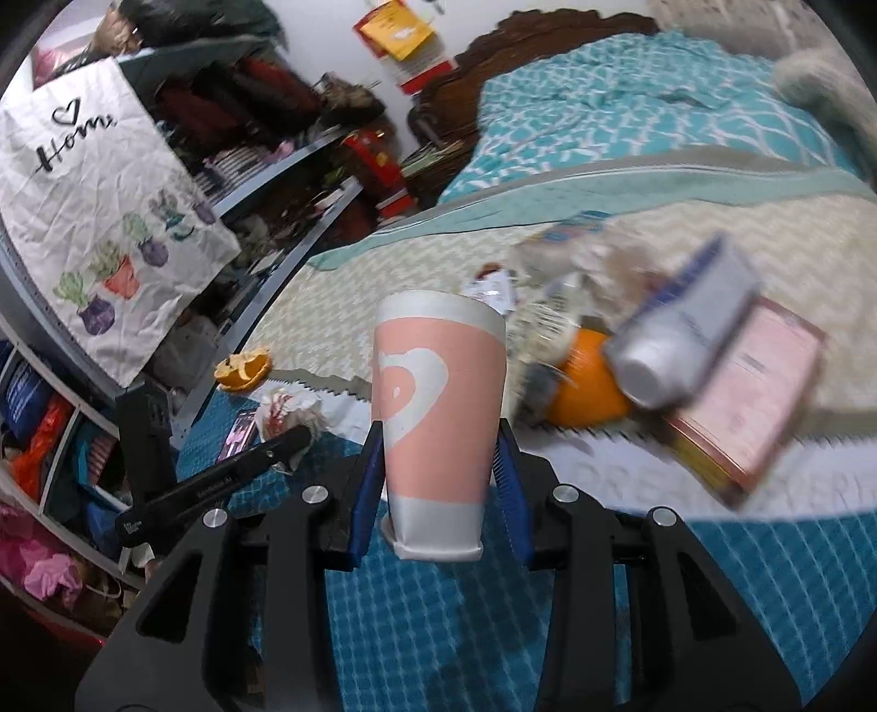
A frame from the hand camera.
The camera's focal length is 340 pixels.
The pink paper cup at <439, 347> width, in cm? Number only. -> 4
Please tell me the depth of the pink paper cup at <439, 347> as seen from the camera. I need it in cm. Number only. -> 11
